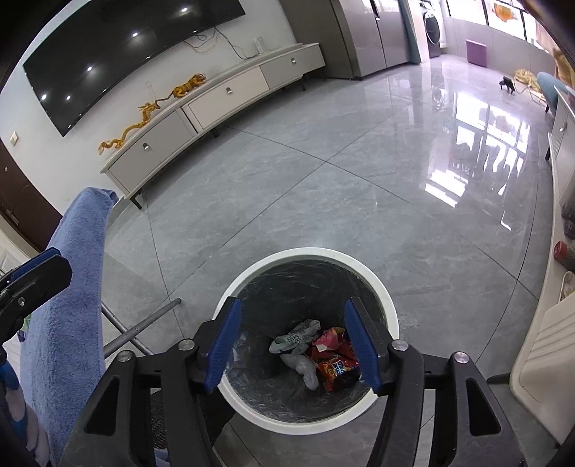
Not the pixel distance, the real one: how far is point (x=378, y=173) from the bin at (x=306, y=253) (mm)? 556 millimetres
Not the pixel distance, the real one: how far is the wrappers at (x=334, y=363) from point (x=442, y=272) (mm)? 355 millimetres
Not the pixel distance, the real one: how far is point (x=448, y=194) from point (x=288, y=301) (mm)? 602 millimetres
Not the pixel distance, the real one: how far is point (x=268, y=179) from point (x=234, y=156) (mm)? 378 millimetres
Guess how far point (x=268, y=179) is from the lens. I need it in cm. 87.9 centimetres
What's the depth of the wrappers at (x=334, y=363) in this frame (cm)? 33.9 centimetres
